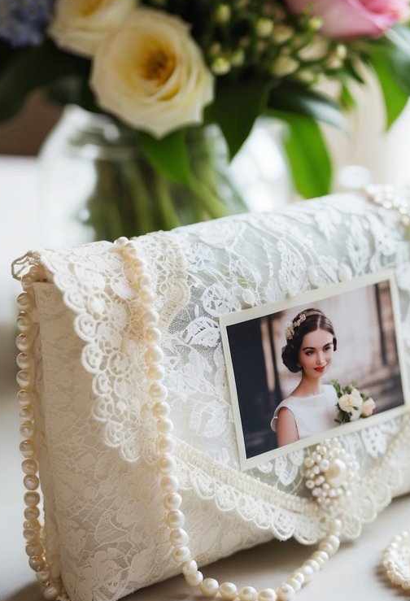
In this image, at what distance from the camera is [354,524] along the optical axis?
0.72m

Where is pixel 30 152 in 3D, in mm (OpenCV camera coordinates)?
(-424, -360, 2496)

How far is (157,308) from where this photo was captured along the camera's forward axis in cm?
64

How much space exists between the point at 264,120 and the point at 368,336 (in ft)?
1.16

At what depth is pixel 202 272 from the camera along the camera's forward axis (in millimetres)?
659

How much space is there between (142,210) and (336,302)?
316 millimetres

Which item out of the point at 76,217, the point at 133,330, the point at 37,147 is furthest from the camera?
the point at 37,147

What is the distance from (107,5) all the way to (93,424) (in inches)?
16.7

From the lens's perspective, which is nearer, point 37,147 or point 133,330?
point 133,330

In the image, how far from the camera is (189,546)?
2.17ft

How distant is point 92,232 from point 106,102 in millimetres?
170

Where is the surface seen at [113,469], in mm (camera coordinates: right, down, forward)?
(-55, 103, 626)

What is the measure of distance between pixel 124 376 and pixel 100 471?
0.06 metres

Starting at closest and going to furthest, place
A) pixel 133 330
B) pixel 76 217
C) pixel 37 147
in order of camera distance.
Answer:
pixel 133 330
pixel 76 217
pixel 37 147

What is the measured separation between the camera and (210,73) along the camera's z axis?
885mm

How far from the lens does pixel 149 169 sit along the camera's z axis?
98cm

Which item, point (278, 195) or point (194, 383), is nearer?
point (194, 383)

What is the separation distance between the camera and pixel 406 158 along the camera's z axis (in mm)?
1826

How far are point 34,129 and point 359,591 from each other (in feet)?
6.46

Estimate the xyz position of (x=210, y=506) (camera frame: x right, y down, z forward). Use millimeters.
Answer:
(4, 132, 660)

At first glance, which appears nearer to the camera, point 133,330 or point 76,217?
point 133,330

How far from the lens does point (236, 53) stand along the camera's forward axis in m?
0.90

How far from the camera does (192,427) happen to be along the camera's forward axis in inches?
25.8
